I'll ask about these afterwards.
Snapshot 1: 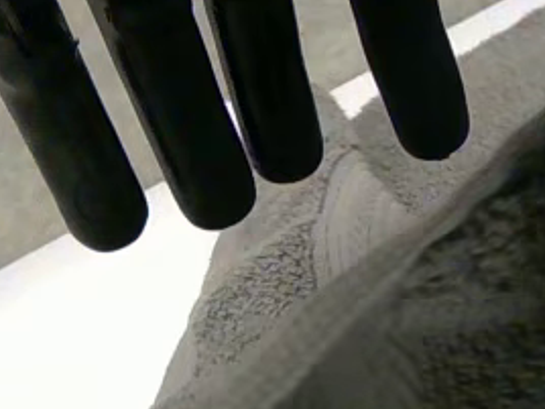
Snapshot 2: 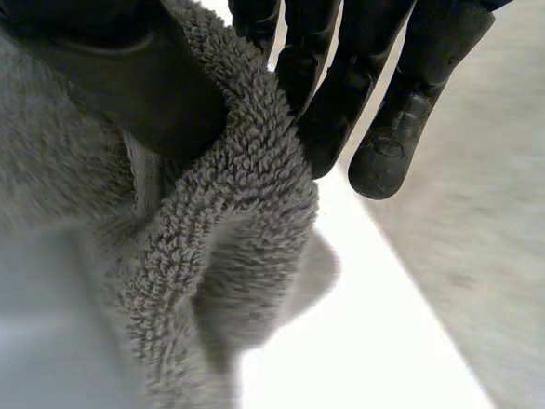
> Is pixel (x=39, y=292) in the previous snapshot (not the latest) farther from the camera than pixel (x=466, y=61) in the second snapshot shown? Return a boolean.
false
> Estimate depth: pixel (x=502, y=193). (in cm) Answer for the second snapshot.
59.3 centimeters
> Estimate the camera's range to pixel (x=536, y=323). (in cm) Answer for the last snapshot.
55.8 centimeters
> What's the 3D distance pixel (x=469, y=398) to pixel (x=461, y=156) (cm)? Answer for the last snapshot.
37.1 centimeters
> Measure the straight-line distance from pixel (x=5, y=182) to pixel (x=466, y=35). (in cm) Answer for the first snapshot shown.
36.6 centimeters
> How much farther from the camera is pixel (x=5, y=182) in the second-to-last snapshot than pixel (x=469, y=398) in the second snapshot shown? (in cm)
10.8 centimeters
